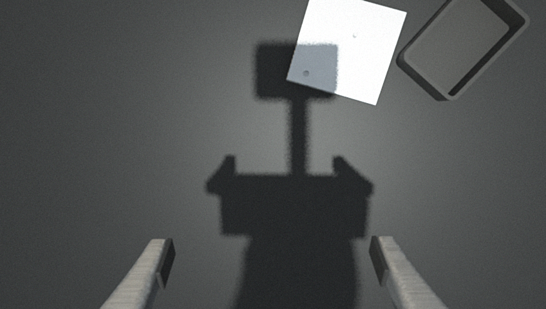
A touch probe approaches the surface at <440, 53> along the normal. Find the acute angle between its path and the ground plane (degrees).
About 90 degrees
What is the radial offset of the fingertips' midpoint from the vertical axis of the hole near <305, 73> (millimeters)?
About 86 mm
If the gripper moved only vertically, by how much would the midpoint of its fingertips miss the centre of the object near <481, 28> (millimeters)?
About 176 mm
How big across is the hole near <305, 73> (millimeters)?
About 6 mm
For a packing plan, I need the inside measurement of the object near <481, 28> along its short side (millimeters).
About 50 mm
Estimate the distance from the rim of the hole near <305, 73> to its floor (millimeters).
About 4 mm
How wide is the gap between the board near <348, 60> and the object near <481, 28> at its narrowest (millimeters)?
About 6 mm
